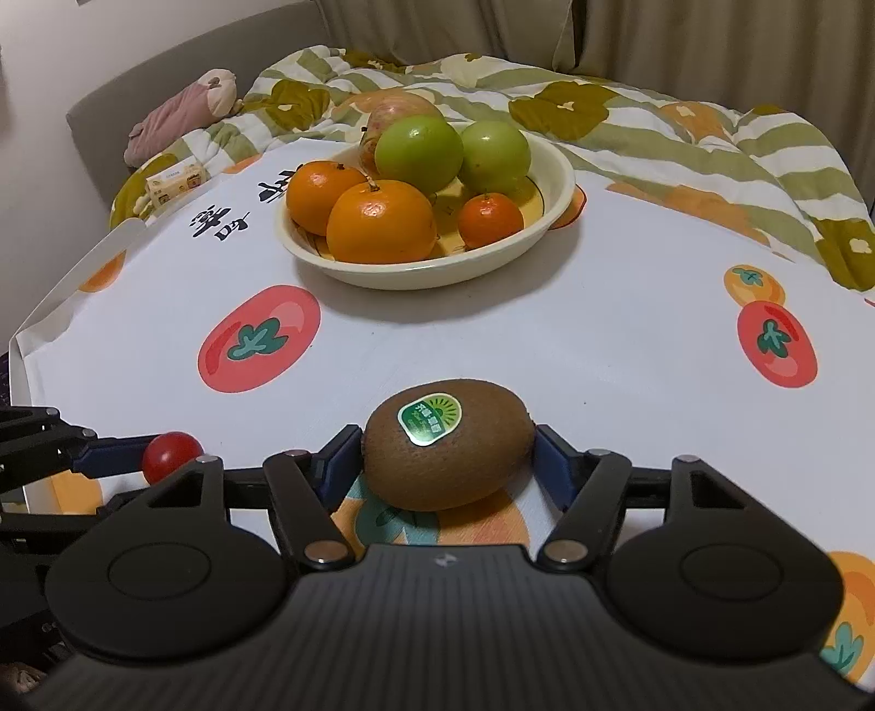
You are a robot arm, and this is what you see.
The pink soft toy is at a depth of 873 millimetres.
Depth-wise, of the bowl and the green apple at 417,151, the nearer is the green apple.
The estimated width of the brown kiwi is 57 millimetres.
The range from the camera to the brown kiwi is 122 millimetres.
